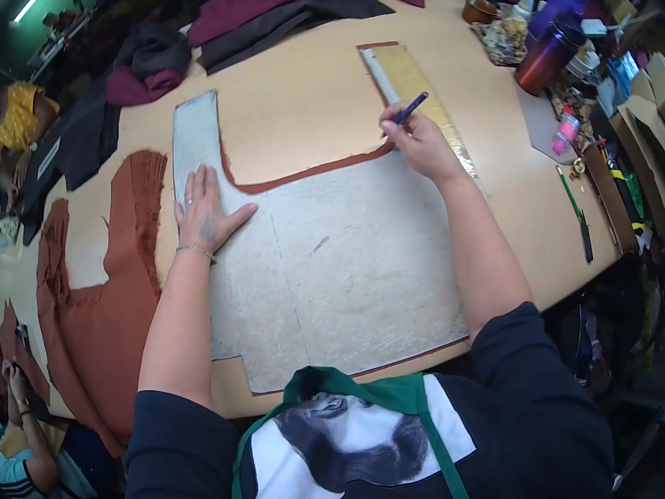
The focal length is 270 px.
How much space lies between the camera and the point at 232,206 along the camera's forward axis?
1.223ft

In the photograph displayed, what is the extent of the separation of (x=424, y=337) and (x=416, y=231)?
0.143 metres

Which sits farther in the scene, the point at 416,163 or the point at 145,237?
the point at 145,237

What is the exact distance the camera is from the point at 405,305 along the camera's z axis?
34.1 centimetres

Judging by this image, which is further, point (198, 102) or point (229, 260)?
point (198, 102)

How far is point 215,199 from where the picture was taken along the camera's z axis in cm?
36.2

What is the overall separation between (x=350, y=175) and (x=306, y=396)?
0.991ft

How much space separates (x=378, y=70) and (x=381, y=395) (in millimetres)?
491

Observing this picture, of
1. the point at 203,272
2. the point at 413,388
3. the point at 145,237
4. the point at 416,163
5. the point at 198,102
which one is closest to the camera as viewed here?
the point at 413,388

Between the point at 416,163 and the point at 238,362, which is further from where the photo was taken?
the point at 238,362

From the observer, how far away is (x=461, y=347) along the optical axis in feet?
1.069

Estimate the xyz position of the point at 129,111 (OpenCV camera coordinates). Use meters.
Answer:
(-0.452, -0.315, 0.419)

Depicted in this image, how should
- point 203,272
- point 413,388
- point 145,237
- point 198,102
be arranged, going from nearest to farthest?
point 413,388
point 203,272
point 145,237
point 198,102

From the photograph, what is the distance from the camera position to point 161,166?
388 millimetres

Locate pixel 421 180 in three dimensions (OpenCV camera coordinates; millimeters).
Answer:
(128, -101, 368)

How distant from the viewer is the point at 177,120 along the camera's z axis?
407 millimetres

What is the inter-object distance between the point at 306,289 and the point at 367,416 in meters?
0.186

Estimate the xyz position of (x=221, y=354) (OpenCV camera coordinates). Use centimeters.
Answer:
(-16.1, 15.1, 34.7)

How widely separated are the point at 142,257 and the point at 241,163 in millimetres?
213

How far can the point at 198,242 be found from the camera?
12.95 inches

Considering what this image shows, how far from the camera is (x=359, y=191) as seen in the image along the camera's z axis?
0.366 m

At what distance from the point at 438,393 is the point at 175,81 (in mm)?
655

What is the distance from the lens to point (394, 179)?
368 millimetres
